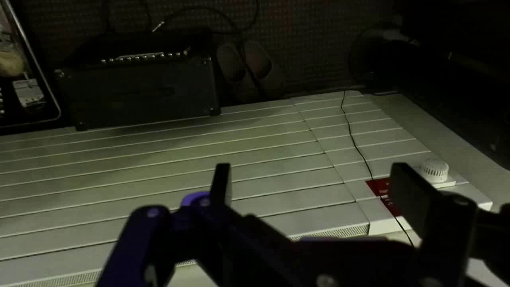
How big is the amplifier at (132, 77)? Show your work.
Real size ≈ 48.0 cm
Endpoints: (58, 86), (216, 69)
Size in pixels = sqrt((216 - 58)^2 + (86 - 69)^2) = 159 px
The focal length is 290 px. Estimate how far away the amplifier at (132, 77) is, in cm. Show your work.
Distance = focal length * real size / size in pixels = 290 * 48.0 / 159 = 87.5 cm
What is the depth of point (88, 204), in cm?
78.9
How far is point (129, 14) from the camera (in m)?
1.132
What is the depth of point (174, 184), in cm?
83.7
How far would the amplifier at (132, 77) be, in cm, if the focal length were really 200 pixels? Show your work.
Distance = focal length * real size / size in pixels = 200 * 48.0 / 159 = 60.4 cm
